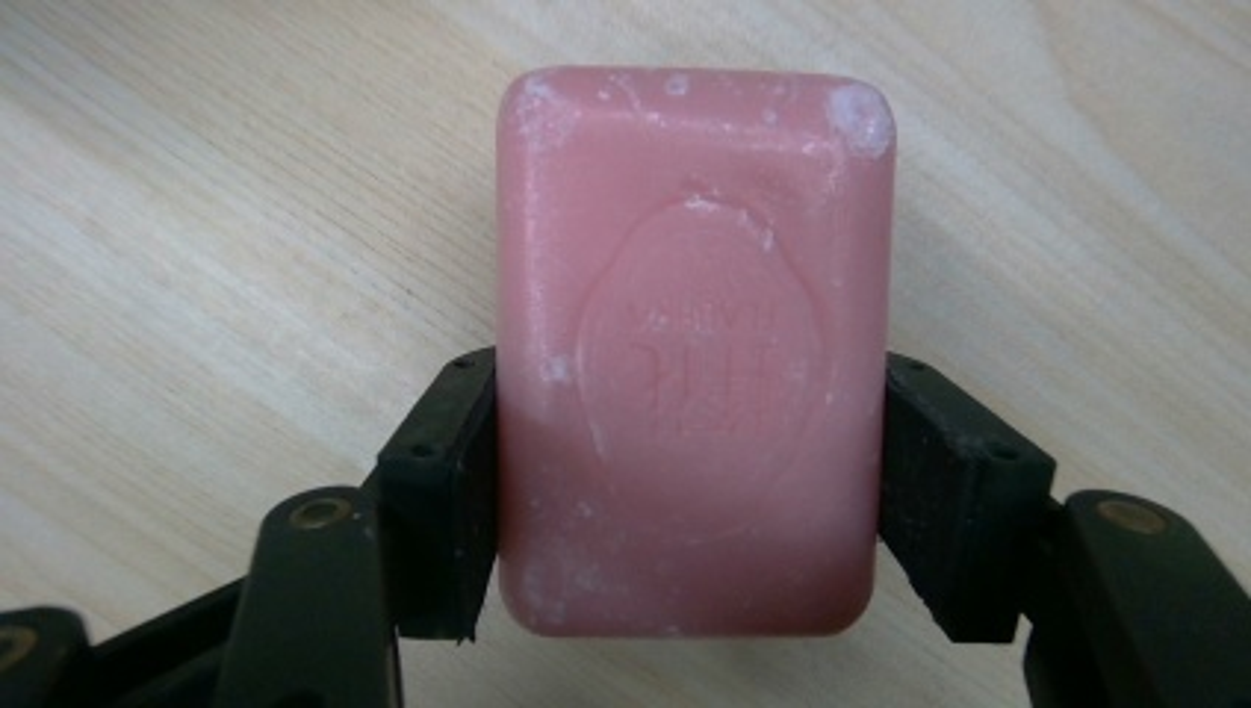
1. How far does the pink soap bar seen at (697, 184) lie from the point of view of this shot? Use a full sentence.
The range from the camera to the pink soap bar seen at (697, 184) is 7.7 centimeters.
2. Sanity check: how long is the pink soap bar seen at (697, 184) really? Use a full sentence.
The length of the pink soap bar seen at (697, 184) is about 7.1 centimeters.
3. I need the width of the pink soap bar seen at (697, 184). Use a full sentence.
The pink soap bar seen at (697, 184) has a width of 4.9 centimeters.
